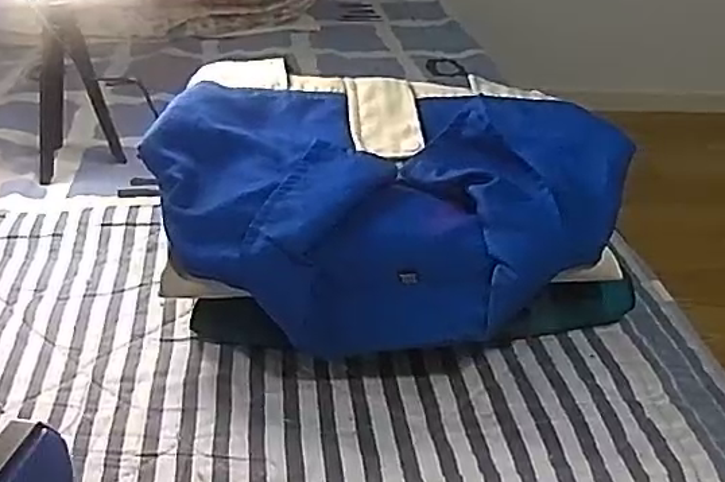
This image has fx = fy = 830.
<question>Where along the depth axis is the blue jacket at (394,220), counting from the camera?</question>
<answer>Around 52.1 centimeters.</answer>
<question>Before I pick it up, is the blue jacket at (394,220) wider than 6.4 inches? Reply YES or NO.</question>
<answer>YES.</answer>
